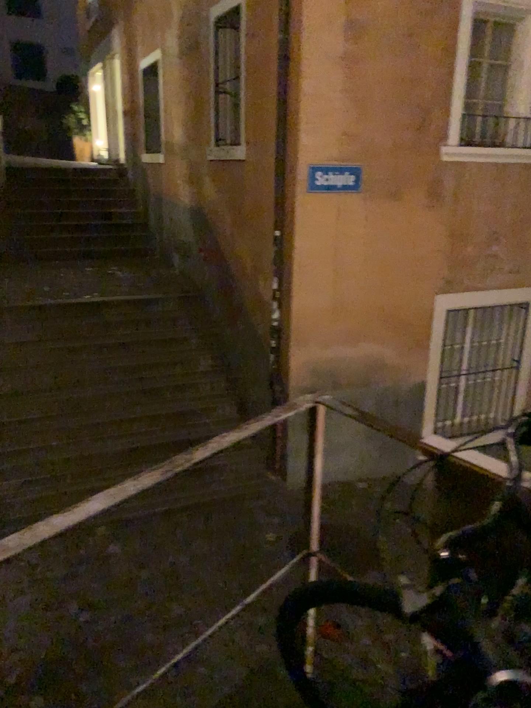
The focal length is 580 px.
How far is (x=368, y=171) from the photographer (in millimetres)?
4906

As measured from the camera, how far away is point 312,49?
450cm

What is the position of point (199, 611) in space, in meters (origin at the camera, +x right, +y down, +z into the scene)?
(-0.44, 1.80, 3.97)

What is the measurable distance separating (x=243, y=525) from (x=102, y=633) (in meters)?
1.55

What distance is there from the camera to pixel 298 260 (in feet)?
16.4

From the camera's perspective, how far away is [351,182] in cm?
488

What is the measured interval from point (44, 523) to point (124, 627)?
3310mm

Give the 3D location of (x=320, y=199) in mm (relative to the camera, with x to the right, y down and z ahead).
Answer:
(469, -1223, 4859)

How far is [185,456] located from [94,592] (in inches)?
135

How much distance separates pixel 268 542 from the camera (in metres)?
4.73

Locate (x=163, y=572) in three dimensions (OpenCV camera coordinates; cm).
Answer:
(-75, 167, 430)

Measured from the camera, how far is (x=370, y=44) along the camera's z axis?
15.1 ft

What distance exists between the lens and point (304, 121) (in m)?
4.63

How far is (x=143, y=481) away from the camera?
1.05 m

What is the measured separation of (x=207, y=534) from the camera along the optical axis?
482 centimetres
